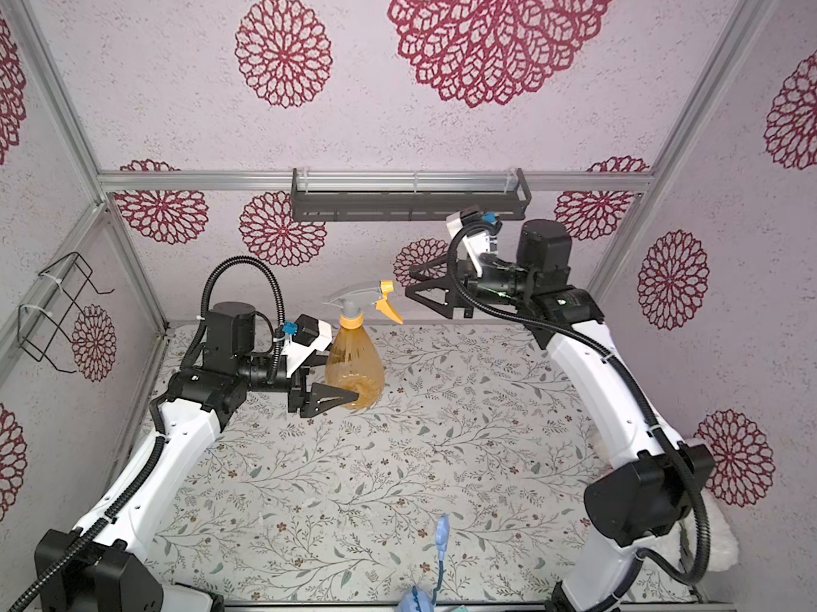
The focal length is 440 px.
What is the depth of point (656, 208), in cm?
97.3
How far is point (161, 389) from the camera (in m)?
1.100
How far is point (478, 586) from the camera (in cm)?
81.1
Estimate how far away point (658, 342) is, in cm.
98.1
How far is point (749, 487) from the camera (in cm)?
76.0
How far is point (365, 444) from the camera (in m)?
0.996
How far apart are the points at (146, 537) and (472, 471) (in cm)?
69.9
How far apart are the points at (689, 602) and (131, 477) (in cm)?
95.5
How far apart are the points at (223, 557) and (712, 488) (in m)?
0.937
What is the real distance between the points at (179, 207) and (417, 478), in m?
0.807
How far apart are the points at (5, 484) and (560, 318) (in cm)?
88.6
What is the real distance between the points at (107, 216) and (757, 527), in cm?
137.8
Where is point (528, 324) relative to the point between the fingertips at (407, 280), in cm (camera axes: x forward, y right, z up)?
-8.8, 15.3, -7.5
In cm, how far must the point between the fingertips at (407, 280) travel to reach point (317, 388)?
22.3
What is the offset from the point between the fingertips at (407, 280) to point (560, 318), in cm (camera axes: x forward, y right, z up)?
-12.2, 17.9, -7.1
